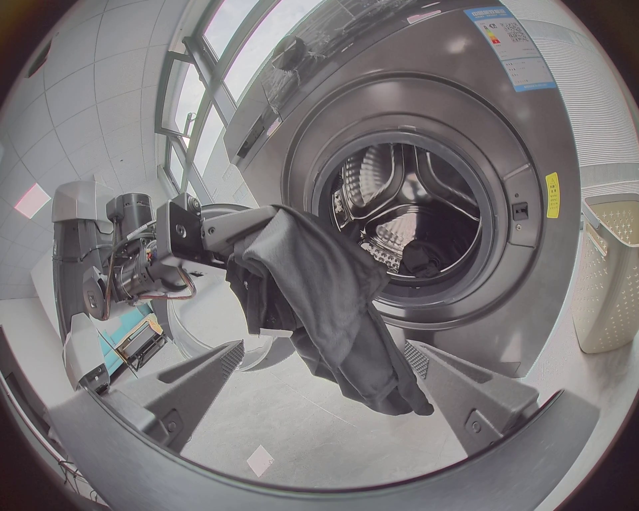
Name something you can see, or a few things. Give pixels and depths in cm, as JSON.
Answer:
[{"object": "floor", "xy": [293, 413], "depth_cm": 48.0}]

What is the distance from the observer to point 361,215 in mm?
618

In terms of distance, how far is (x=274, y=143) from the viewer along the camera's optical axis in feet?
0.94

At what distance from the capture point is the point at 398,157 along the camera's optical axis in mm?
423

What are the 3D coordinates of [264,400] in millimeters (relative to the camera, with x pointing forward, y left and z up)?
(572, 235, -613)

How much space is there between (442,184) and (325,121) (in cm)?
36.7

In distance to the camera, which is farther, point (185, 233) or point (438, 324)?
point (438, 324)

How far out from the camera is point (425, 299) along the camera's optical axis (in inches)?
11.64

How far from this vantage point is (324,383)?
0.55m

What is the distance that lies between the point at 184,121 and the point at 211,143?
57.2cm

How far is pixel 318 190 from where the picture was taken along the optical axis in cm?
30.1

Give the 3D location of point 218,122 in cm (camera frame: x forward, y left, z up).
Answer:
(133.8, 104.3, 136.3)

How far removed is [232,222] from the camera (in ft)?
0.46

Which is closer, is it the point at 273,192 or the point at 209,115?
the point at 273,192

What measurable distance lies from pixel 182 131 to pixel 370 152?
9.079 ft

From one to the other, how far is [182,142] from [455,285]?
3.40m

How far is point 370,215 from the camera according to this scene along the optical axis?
0.59 m

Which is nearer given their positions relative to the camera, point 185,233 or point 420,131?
point 185,233
